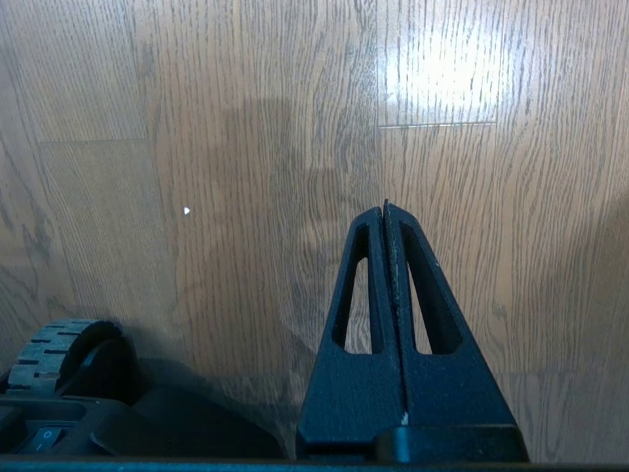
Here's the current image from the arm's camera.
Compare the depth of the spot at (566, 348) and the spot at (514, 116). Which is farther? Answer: the spot at (566, 348)
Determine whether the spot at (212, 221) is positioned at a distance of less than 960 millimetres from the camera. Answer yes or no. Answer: yes
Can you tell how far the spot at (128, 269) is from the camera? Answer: approx. 535 millimetres
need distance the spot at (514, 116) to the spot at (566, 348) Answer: approx. 308 millimetres
